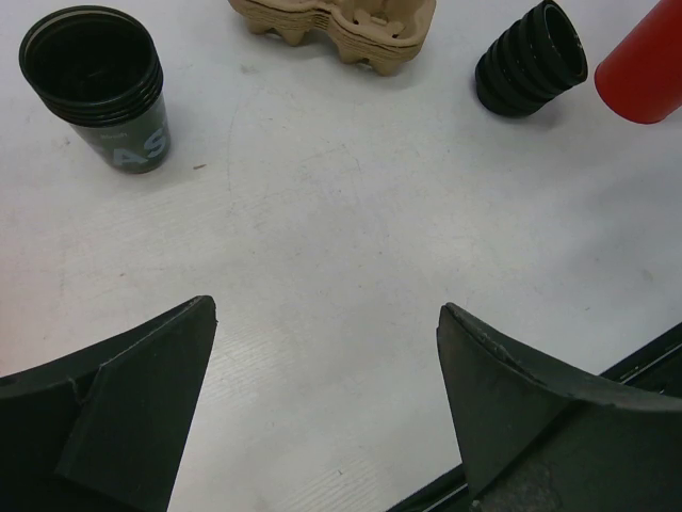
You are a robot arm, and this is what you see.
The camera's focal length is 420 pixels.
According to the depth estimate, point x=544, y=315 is 40.8 cm from the camera.
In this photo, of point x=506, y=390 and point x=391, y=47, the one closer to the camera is point x=506, y=390.
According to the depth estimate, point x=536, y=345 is 39.7 cm from the camera.
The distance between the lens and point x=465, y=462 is 11.6 cm.
